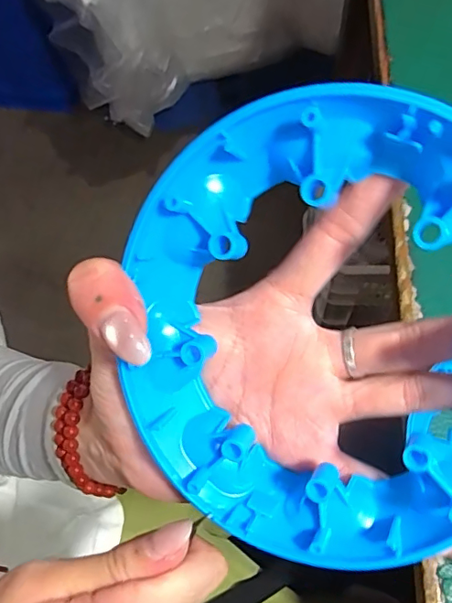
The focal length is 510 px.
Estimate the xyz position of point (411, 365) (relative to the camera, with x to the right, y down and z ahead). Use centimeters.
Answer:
(6.3, 2.4, 16.7)

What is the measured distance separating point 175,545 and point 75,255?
120.0 cm

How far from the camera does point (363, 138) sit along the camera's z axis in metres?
0.145

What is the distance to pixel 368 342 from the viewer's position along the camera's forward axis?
0.558 feet

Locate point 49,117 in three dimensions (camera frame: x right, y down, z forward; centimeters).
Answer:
(-48.1, -48.2, 155.1)

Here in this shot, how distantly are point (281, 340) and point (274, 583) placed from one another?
1.193 feet

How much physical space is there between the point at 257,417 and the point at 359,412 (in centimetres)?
3.6

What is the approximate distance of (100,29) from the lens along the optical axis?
1.052 meters

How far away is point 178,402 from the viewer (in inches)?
7.05

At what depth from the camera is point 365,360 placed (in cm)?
17.1

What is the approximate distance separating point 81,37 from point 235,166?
1.046 metres

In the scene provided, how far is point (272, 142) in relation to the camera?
0.154 m

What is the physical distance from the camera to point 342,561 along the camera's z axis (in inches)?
5.99

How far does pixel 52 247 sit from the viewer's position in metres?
1.326

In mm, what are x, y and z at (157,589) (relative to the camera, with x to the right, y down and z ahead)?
(-21, 94, 152)

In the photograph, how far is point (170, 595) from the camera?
5.99 inches

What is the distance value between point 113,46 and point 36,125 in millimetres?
569
